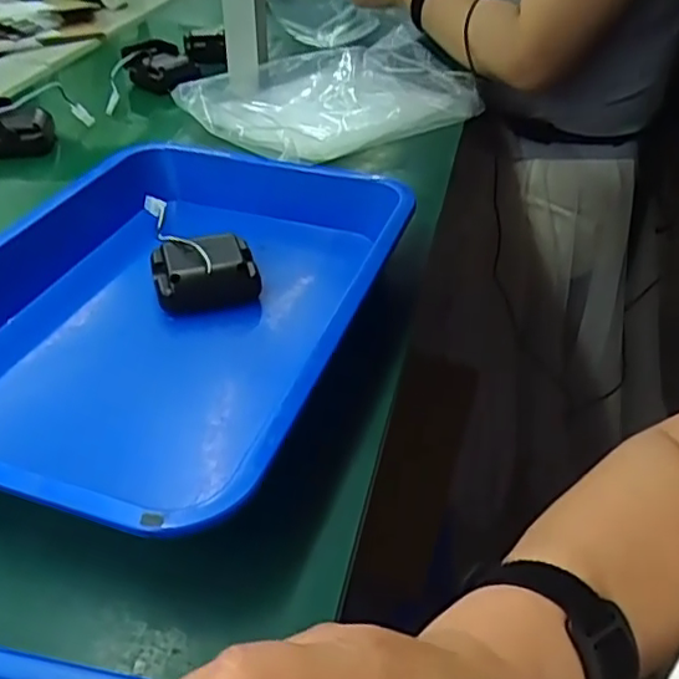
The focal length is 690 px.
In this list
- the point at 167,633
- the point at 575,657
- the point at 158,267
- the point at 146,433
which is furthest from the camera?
the point at 158,267

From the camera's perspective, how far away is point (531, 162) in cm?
96.6

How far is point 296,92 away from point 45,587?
0.643 m

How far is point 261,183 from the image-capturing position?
60.9 cm

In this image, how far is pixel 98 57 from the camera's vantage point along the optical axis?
3.342 ft

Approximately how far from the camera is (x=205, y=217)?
2.031 ft

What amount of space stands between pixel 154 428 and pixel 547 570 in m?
0.233

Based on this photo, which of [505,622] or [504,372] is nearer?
[505,622]

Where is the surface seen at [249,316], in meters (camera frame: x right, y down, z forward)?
(-0.063, -0.016, 0.487)

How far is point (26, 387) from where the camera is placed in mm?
432

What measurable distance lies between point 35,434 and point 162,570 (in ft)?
0.419

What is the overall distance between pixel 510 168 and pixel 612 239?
0.266 meters

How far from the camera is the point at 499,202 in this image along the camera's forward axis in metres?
0.876

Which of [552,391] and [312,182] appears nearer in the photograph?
[312,182]

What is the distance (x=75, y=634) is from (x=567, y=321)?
954mm

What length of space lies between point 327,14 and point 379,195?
51.0cm

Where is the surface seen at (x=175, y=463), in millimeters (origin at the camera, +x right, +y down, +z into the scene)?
(-91, 69, 386)

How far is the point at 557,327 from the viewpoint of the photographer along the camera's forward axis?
1.114 m

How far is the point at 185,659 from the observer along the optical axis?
300 millimetres

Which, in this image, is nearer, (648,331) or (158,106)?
(158,106)

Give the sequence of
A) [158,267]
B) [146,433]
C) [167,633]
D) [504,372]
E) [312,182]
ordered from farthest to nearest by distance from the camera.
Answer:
[504,372] → [312,182] → [158,267] → [146,433] → [167,633]

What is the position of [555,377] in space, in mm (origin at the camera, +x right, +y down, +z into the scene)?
(360, 63, 1159)

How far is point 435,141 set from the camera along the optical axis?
0.756m
